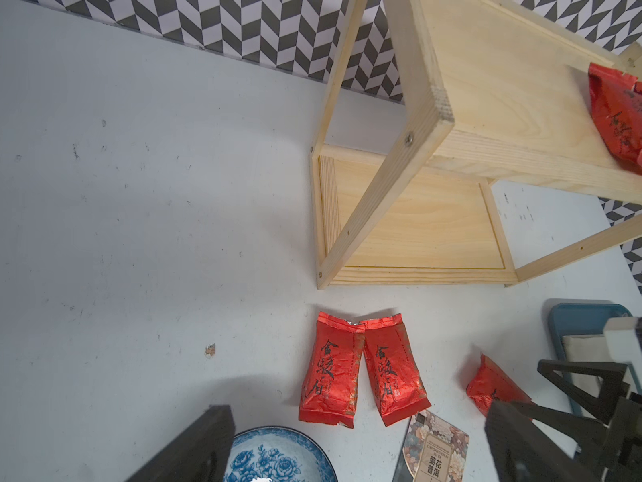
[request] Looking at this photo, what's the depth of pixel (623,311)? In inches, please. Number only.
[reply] 17.2
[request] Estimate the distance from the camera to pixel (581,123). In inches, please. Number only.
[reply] 8.0
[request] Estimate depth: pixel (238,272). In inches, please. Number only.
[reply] 11.8
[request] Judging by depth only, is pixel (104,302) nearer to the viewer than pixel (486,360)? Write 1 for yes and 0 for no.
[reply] 1
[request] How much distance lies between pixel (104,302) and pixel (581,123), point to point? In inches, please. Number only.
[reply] 17.0
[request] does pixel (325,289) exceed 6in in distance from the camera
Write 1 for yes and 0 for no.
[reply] 1
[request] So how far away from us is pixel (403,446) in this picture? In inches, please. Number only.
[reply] 10.8
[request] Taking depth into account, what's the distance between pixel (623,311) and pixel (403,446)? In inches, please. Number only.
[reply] 19.5
